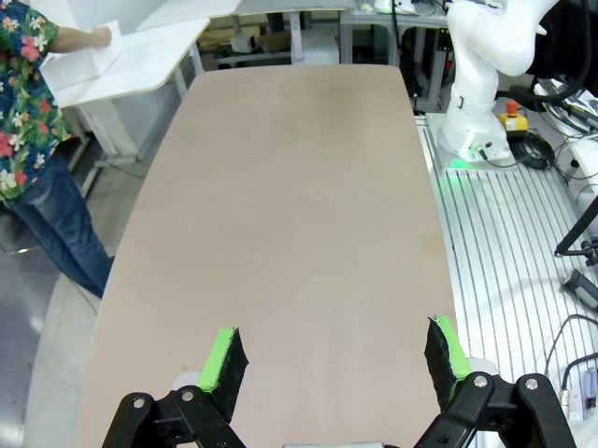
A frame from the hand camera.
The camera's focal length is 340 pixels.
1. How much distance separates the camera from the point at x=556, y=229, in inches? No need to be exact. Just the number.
28
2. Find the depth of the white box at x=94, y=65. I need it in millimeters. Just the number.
1072
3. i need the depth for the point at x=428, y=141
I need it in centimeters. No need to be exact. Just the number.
91
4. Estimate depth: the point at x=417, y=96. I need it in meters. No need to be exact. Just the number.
2.02
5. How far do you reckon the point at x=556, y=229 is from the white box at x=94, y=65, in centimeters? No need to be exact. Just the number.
166
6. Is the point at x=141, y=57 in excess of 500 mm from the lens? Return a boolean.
True
